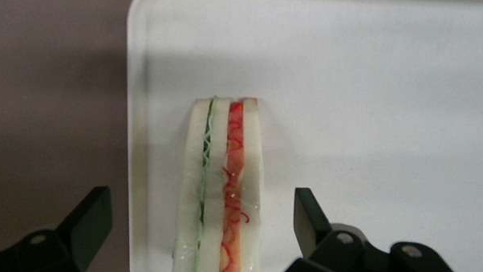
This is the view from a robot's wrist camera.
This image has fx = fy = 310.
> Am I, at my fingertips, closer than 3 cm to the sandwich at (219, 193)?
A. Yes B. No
A
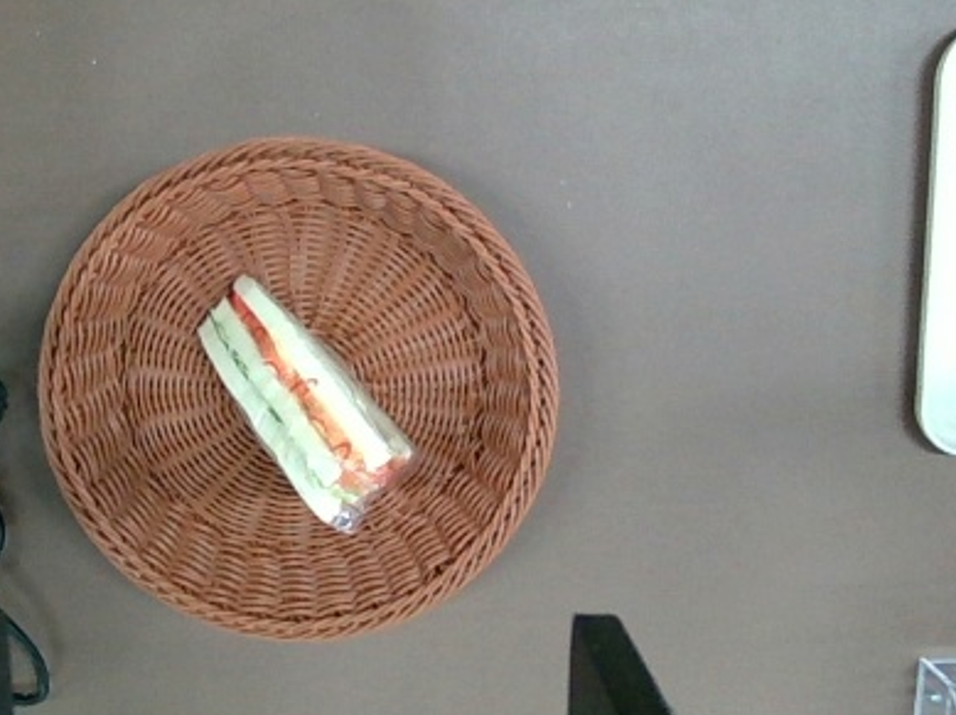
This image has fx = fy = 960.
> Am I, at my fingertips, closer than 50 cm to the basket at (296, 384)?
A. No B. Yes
B
